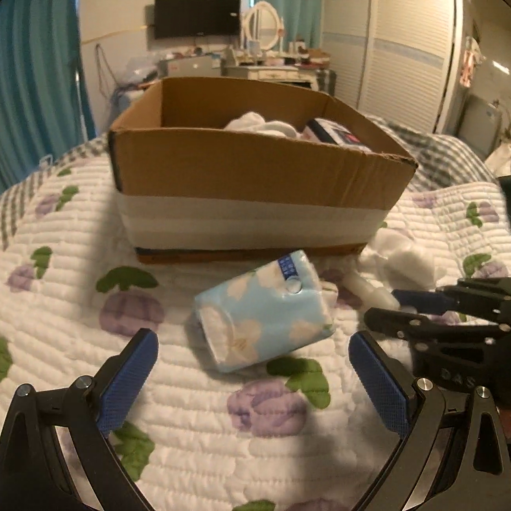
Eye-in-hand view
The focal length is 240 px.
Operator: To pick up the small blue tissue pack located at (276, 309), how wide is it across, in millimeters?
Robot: 50 mm, roughly.
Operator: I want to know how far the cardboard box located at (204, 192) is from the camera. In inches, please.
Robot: Close to 5.2 in.
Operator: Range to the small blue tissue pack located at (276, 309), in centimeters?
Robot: It's roughly 12.9 cm from the lens.
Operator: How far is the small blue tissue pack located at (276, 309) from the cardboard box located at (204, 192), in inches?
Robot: Around 3.0 in.
